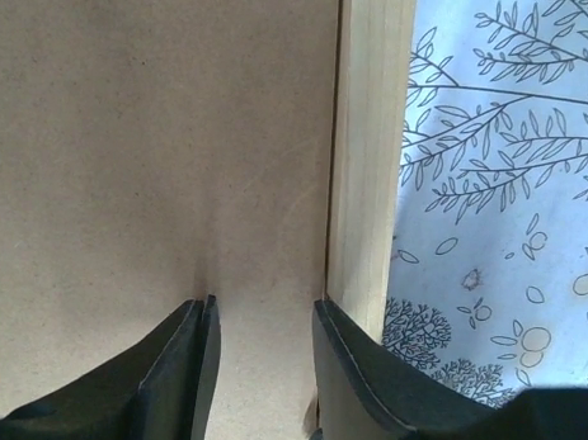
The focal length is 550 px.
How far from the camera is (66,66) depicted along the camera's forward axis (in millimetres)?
121

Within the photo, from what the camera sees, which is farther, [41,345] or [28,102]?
[41,345]

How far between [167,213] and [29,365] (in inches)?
2.29

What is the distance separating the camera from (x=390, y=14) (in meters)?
0.13

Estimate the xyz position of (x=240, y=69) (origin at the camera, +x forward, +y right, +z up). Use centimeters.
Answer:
(12.9, -1.3, 3.6)

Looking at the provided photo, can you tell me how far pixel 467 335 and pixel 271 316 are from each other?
70 mm

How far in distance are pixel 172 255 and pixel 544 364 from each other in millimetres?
136

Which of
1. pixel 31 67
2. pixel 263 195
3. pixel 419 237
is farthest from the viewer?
pixel 419 237

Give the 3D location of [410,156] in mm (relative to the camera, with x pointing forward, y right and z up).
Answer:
(155, 32, 18)

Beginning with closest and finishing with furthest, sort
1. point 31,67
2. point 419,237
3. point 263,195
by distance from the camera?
point 31,67 < point 263,195 < point 419,237

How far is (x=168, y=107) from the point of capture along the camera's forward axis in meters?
0.13

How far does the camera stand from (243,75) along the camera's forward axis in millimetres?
130

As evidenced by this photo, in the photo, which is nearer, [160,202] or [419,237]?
[160,202]

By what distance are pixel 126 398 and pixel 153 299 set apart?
0.07 meters

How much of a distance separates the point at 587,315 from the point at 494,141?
0.07m

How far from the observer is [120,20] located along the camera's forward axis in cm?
12.0

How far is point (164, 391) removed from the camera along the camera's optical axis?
86 mm

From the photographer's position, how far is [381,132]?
0.14 meters

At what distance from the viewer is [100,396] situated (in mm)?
77

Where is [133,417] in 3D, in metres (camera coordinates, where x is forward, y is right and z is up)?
(0.069, -0.021, -0.026)

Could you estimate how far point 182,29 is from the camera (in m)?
0.12

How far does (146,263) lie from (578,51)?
13.0 cm
